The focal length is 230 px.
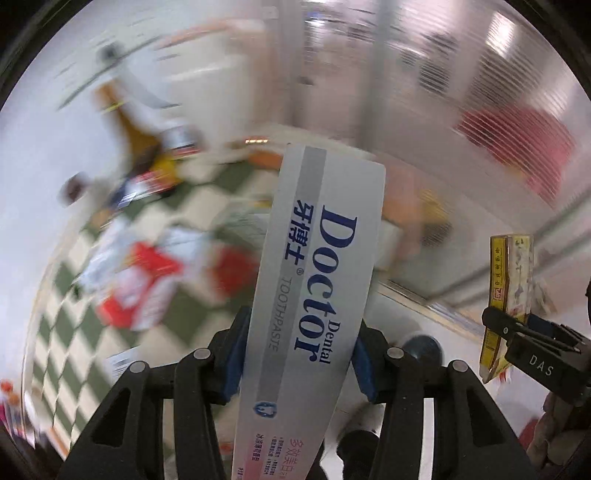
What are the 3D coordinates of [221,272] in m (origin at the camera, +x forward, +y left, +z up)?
(0.278, 0.097, -0.027)

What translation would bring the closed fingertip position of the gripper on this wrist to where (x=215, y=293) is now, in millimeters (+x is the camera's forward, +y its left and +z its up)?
(136, 102, -18)

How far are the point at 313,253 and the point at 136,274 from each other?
0.307m

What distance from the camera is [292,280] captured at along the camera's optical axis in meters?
0.087

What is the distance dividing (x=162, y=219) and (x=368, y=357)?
1.160 feet

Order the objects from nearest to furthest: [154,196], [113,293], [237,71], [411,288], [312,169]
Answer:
[312,169] < [237,71] < [113,293] < [154,196] < [411,288]

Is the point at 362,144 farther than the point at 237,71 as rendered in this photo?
Yes

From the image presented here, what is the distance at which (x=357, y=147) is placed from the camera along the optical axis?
526mm

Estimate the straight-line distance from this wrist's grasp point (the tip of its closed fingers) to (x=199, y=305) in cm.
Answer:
18.2

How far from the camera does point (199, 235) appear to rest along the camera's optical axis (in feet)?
0.988

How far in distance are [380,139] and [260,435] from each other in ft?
1.874

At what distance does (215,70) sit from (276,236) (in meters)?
0.276

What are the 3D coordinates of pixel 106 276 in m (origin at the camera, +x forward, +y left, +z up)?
(0.270, 0.310, -0.041)

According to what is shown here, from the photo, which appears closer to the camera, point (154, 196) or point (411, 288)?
point (154, 196)

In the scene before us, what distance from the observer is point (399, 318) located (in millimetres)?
989

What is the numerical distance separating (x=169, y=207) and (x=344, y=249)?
13.33 inches

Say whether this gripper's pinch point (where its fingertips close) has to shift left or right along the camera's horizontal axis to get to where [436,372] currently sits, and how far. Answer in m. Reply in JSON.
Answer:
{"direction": "right", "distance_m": 0.053}

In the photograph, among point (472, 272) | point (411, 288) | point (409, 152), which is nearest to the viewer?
point (409, 152)

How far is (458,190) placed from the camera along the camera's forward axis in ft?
1.440

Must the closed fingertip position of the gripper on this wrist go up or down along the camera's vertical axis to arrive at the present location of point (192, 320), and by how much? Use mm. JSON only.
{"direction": "down", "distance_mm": 52}

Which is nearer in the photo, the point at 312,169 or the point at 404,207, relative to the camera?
the point at 312,169

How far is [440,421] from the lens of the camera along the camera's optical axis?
49 mm

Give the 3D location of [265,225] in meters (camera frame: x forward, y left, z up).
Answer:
(0.303, 0.043, 0.035)

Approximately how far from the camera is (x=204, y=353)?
0.074 m

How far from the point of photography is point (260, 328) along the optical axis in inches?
3.41

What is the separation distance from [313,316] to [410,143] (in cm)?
50.4

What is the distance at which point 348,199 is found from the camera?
0.088m
